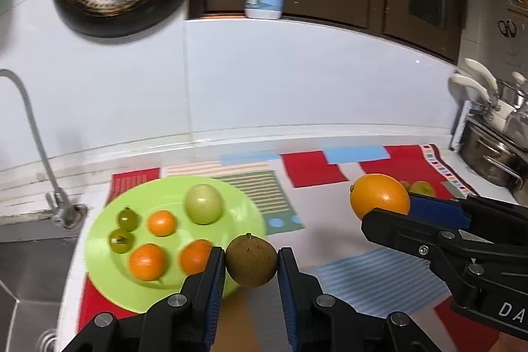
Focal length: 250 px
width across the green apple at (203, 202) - 47 mm
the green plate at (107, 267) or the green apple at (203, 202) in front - the green plate
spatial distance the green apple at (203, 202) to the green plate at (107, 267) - 139 mm
